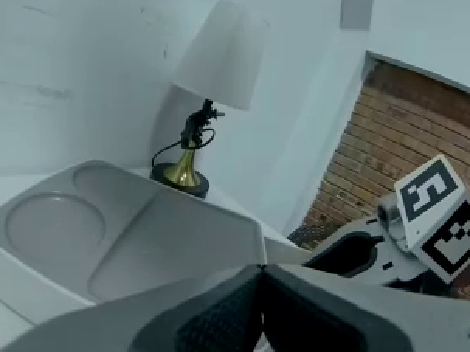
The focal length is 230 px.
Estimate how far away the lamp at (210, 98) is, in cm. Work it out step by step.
Physical size ~ 12.1 cm
Edge pixels: (176, 85), (239, 109)
Apparent size = sqrt((239 - 176)**2 + (109 - 85)**2) = 67 px
Depth = focal length * physical size / apparent size = 230 * 12.1 / 67 = 41.5 cm
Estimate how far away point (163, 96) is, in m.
0.489
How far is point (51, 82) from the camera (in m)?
0.297
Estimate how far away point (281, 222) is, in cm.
123.0
